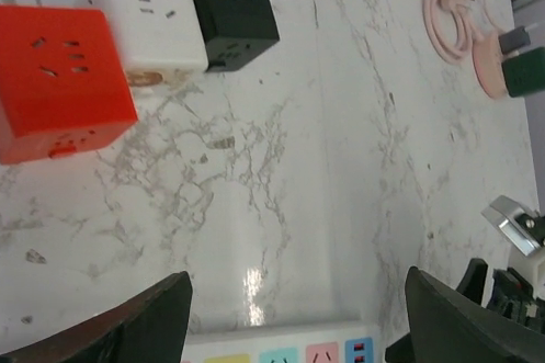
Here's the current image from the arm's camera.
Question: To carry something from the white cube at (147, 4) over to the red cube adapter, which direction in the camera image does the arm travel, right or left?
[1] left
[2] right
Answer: 1

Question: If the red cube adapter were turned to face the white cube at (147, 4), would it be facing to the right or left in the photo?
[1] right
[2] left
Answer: 1

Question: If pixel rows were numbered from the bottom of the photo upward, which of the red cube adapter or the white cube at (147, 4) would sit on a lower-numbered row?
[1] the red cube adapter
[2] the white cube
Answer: 1

